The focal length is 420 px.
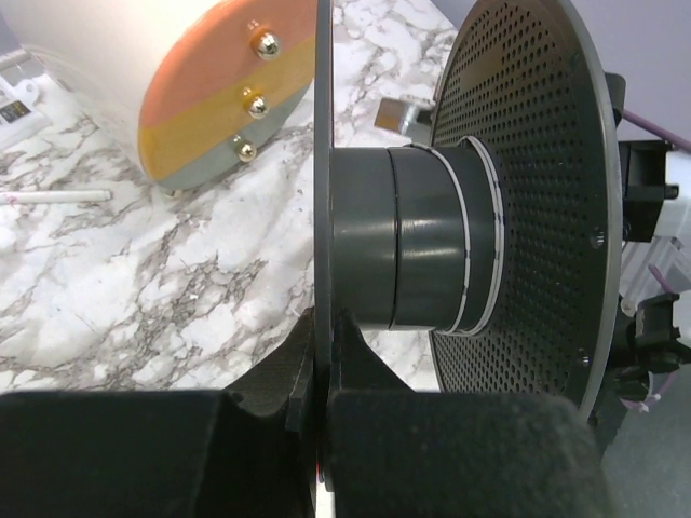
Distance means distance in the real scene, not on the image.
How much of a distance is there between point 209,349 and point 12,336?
0.586 ft

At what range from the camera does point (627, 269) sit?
710 millimetres

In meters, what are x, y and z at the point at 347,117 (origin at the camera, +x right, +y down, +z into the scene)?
(-0.003, -0.210, 0.604)

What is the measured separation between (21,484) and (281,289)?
47.0 cm

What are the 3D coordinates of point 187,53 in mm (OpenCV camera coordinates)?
(-109, -142, 283)

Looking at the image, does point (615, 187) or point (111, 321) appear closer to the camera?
point (615, 187)

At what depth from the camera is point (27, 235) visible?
1.381 ft

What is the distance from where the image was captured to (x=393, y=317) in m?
0.17

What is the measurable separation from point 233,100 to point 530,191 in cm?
30.6

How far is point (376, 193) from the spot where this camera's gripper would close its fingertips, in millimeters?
48

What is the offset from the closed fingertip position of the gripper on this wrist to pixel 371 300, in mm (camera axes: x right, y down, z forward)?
(15, -5, 11)

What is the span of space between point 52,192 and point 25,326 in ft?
0.45

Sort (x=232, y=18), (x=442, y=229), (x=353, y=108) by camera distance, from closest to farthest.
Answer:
(x=442, y=229), (x=232, y=18), (x=353, y=108)

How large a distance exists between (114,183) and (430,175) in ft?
1.39

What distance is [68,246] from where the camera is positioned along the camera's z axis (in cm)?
43.1

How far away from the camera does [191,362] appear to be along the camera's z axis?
0.44 m

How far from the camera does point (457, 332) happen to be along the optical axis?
17.4cm

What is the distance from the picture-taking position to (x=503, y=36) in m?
0.17

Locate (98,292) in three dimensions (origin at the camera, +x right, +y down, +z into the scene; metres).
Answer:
(-0.255, 0.029, 0.428)

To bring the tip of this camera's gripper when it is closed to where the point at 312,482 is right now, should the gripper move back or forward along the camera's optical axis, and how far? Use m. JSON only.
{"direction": "back", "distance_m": 0.053}

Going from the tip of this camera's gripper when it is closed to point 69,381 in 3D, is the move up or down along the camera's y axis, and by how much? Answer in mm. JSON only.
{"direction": "down", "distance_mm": 92}

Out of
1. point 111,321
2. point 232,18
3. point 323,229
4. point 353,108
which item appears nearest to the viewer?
point 323,229

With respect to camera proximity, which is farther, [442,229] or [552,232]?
[442,229]

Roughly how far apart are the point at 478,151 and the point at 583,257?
0.07 meters

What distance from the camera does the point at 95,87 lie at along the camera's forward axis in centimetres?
32.2

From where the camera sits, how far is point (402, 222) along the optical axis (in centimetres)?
15.3

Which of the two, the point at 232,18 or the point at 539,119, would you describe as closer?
the point at 539,119
